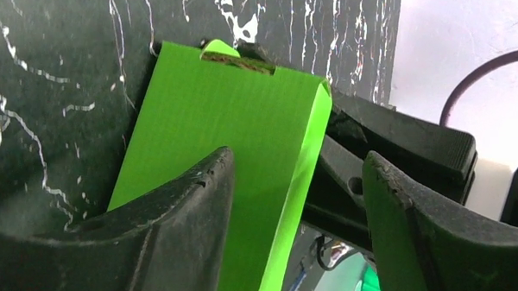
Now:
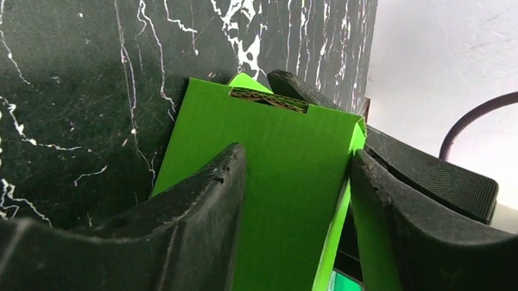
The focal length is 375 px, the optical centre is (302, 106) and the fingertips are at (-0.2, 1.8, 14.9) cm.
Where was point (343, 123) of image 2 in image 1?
[307, 85]
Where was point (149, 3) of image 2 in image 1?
out of view
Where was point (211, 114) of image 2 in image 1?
[182, 76]
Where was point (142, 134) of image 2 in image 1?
[131, 83]
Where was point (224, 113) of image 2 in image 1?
[194, 75]
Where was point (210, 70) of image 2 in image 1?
[202, 38]
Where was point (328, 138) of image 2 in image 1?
[293, 98]
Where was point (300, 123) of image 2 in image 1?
[267, 84]
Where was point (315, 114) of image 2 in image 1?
[281, 76]
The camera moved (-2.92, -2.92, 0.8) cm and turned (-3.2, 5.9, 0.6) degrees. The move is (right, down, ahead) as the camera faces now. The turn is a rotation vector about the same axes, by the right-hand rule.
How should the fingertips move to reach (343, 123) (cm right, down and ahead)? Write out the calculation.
In image 1: (307, 85)
Lens distortion: small
With the camera's turn undone = (307, 85) rotated by (3.2, -5.9, -0.6) degrees = (268, 64)
Disparity in x = 268 - 343 = -75 px
Pixels from centre = 268 - 302 = -34 px
Depth = (focal length × move right - pixels from centre × move ahead) / disparity = (375 × (-2.92) - (-34) × 0.8) / (-75) = (-1095 - (-27.2)) / (-75) = -1067.8 / (-75) = 14.2 cm
Right of the camera = (x - centre x) × depth / focal length = (343 - 302) × 14.2 / 375 = 1.6 cm
Down from the camera = (y - centre y) × depth / focal length = (123 - 106) × 14.2 / 375 = 0.6 cm
Offset = (right, down, depth) - fingertips = (1.6, 0.6, 14.2) - (-0.2, 1.8, 14.9) = (1.8, -1.2, -0.7) cm
Between the fingers? maybe
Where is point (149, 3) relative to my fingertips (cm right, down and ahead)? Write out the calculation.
In image 1: out of view, so can't triangulate
Estimated depth ≈ 13.6 cm
Right of the camera = (x - centre x) × depth / focal length = (149 - 302) × 13.6 / 375 = -5.5 cm
Down from the camera = (y - centre y) × depth / focal length = (3 - 106) × 13.6 / 375 = -3.7 cm
Offset = (right, down, depth) - fingertips = (-5.5, -3.7, 13.6) - (-0.2, 1.8, 14.9) = (-5.3, -5.5, -1.3) cm
Between the fingers? no
